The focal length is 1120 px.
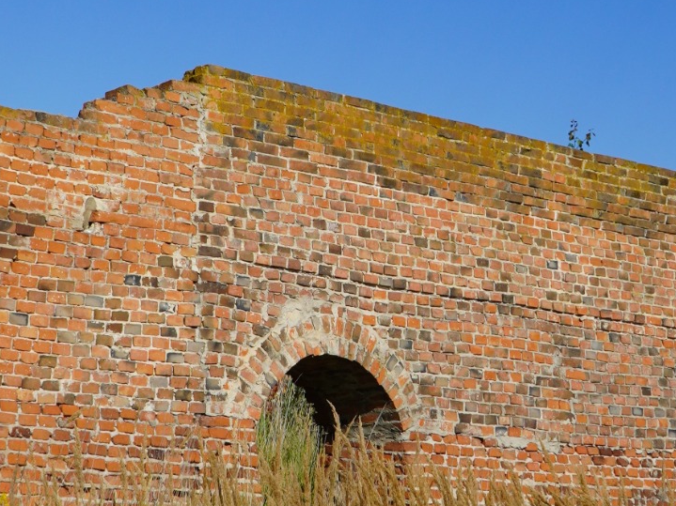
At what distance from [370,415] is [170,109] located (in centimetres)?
293

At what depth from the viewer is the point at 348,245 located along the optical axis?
8.88 metres

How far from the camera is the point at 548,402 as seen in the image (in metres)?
9.80

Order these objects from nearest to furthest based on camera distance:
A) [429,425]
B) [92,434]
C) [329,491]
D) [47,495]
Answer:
[47,495], [329,491], [92,434], [429,425]

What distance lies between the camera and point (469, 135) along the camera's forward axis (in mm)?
9881

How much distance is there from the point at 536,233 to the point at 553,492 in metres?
4.44

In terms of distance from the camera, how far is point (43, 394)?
733 centimetres

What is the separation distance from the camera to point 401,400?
8916 mm

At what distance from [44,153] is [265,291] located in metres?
1.90

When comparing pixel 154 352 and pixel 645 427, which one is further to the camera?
pixel 645 427

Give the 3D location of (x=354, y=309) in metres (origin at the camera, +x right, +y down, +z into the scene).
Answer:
(0.13, 0.44, 8.80)

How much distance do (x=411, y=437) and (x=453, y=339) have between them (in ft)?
3.08

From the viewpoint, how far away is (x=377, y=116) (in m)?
9.32

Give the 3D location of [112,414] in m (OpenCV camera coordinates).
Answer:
(-1.54, 1.10, 7.56)

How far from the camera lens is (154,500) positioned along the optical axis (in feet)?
24.9

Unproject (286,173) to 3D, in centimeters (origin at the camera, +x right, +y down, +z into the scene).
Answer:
(-40, -62, 866)

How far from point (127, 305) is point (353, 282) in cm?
193

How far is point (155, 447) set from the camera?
7.69m

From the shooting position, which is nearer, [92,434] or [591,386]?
[92,434]

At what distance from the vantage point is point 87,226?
7700 mm

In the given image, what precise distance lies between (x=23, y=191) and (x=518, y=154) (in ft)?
15.2

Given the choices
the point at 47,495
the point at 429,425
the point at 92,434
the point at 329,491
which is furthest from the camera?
the point at 429,425
